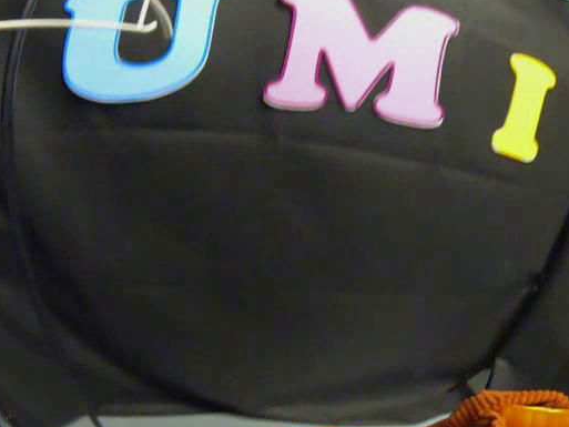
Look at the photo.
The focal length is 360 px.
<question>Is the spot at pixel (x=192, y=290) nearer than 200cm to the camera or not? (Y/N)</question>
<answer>Y</answer>
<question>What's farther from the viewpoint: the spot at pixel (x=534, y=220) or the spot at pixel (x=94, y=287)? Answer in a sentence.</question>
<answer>Between the spot at pixel (x=534, y=220) and the spot at pixel (x=94, y=287), the object deeper in the scene is the spot at pixel (x=534, y=220).</answer>
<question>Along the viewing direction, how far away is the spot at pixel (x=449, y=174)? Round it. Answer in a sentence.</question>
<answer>The estimated depth of the spot at pixel (x=449, y=174) from the camera is 68cm.</answer>
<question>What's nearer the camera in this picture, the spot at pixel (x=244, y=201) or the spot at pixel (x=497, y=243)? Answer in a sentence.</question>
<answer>Of the spot at pixel (x=244, y=201) and the spot at pixel (x=497, y=243), nearest the camera position is the spot at pixel (x=244, y=201).</answer>
